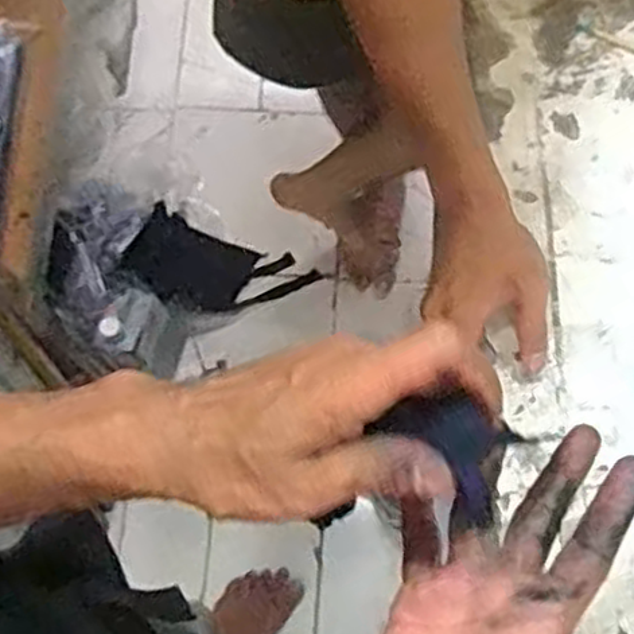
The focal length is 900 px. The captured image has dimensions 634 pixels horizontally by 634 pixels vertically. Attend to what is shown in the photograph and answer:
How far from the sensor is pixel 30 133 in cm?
114.7

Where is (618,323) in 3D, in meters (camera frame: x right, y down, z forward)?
(0.212, 0.004, 0.609)

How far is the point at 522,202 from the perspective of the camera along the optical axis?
644 mm

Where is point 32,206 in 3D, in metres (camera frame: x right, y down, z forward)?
(-0.314, -0.123, 1.119)

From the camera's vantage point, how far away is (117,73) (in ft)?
5.481

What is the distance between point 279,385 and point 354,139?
90.9 cm

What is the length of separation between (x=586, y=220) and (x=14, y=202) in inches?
27.89

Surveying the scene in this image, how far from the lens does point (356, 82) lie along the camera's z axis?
112.0 cm

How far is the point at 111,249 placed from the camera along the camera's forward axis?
1445mm

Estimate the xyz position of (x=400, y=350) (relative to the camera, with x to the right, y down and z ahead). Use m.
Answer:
(0.031, 0.013, 0.331)

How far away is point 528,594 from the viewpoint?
1.134 ft

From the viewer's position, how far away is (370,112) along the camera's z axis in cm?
115.7

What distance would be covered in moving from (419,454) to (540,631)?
85mm

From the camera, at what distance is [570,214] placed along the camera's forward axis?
64.0 centimetres

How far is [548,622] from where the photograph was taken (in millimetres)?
336
